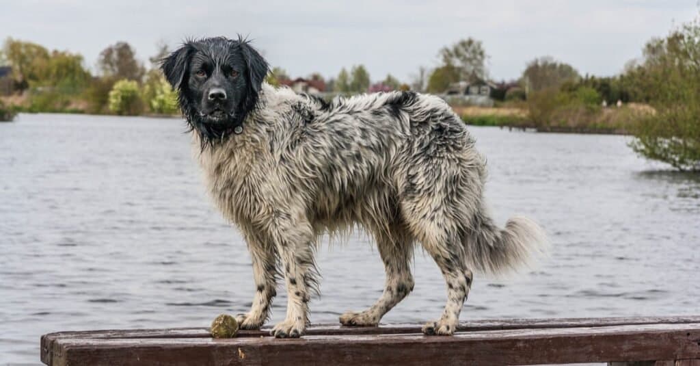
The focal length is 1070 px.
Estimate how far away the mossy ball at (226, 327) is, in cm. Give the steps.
Edge pixels: (209, 328), (239, 327)
Actual size ≈ 19.1 cm
Size in pixels = √((239 - 209)² + (328 - 327)²) = 30 px
Depth = focal length · actual size / size in pixels = 1070 · 19.1 / 30 = 681.2 cm
